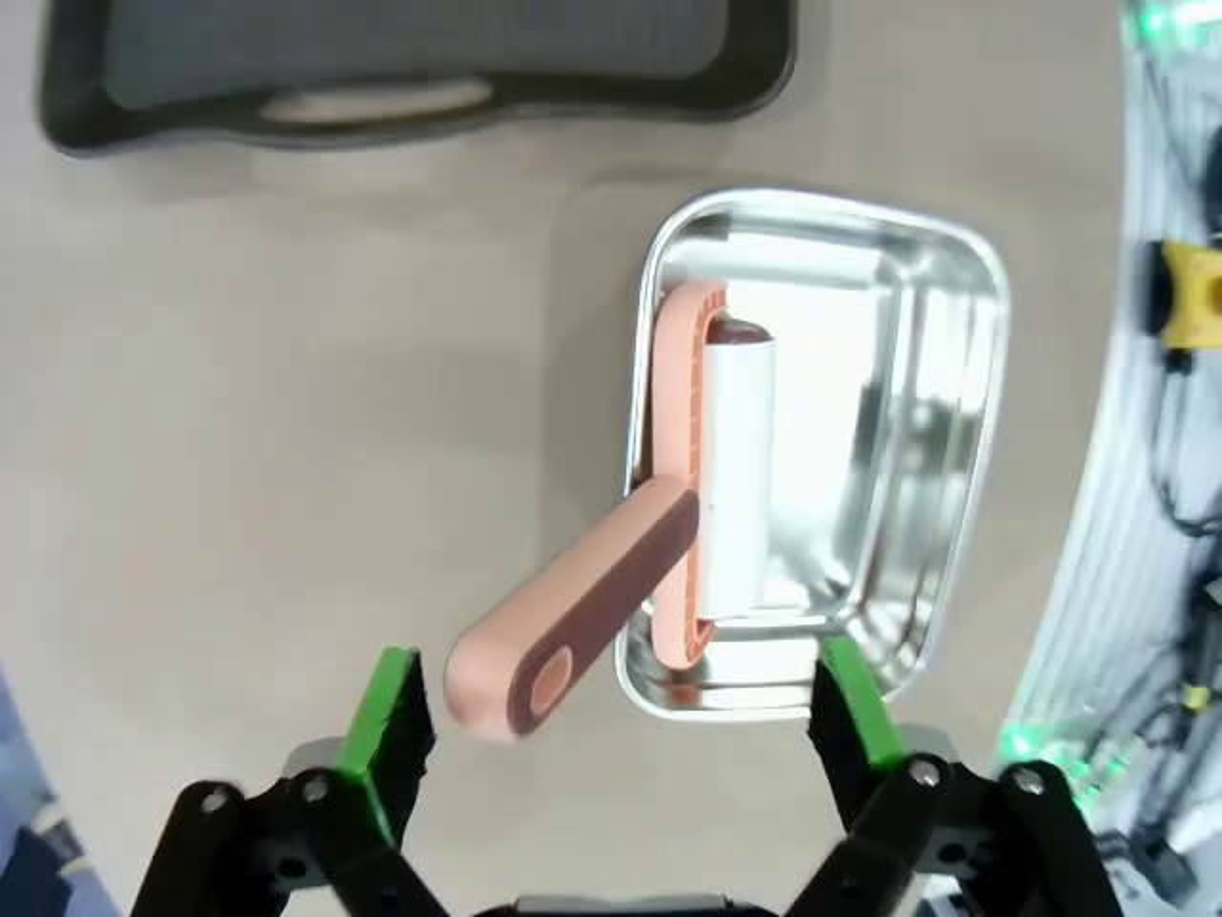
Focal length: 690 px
Does the salmon-pink handle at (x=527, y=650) fail to be farther from the lens than the white cylinder at (x=739, y=354)?
=> Yes.
The arm nudges the salmon-pink handle directly toward the white cylinder at (x=739, y=354). In which image direction does the salmon-pink handle move, left or right?
=> Right.
If the photo were a map with north at the top, would the white cylinder at (x=739, y=354) be south of the salmon-pink handle?
=> No.
If the camera's view of one object were obstructed by the other after lining them up, which would be getting obstructed, the white cylinder at (x=739, y=354) or the salmon-pink handle?
=> The white cylinder.
Quick one: tapping the white cylinder at (x=739, y=354) to move it nearer the salmon-pink handle. right or left side, as seen in the image?
=> Right.
